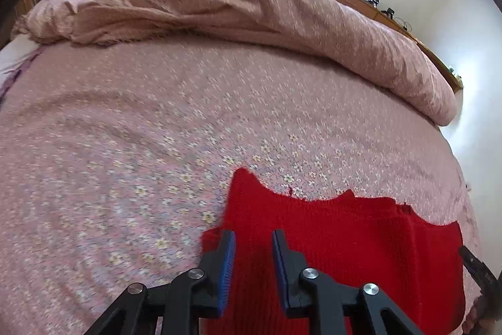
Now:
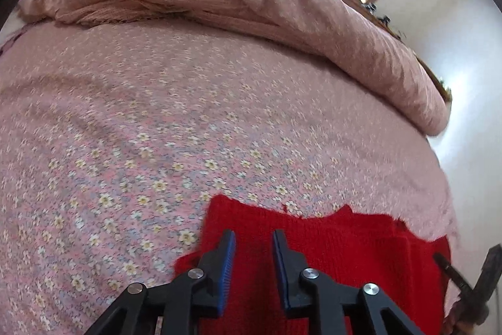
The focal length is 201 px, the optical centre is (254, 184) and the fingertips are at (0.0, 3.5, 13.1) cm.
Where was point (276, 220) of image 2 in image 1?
[283, 204]
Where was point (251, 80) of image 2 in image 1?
[259, 86]
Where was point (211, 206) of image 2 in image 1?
[229, 192]
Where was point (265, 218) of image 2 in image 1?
[273, 200]
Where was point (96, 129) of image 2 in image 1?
[129, 136]
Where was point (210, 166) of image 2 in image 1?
[226, 161]
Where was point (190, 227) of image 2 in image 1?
[212, 209]
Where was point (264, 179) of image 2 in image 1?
[273, 169]
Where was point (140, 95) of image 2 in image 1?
[163, 106]
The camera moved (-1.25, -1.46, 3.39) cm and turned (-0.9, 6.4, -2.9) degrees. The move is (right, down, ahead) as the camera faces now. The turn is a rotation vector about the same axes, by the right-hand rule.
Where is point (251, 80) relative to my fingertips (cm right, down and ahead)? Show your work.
Match in image 1: (259, 86)
Lens distortion: too large to triangulate
Depth by eye ≈ 25.3 cm
Right of the camera ≈ -0.4 cm
Down from the camera ≈ -14.4 cm
From the fingertips = (right, down, depth) - fingertips = (-0.4, -14.4, 25.3) - (0.0, 3.5, 13.1) = (-0.4, -17.9, 12.2) cm
If I closed now, would that point be between the fingertips? no
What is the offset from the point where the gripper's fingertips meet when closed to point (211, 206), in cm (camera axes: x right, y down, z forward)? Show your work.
Match in image 1: (229, 192)
Lens distortion: small
Corrected for the turn = (229, 192) rotated by (0.9, -6.4, 2.9) degrees = (206, 187)
Parallax in y = 187 - 206 = -19 px
Pixels from centre = 187 - 184 = 3 px
Depth = (focal length * move down - pixels from centre * move ahead) / parallax = (201 * (-1.46) - 3 * 3.39) / (-19) = (-293.46 - 10.17) / (-19) = -303.63 / (-19) = 16.0 cm
Right of the camera = (x - centre x) * depth / focal length = (211 - 254) * 16.0 / 201 = -3.4 cm
Down from the camera = (y - centre y) * depth / focal length = (206 - 184) * 16.0 / 201 = 1.8 cm
From the fingertips = (right, down, depth) - fingertips = (-3.4, 1.8, 16.0) - (0.0, 3.5, 13.1) = (-3.4, -1.7, 2.9) cm
If I closed now, would that point be between the fingertips? no
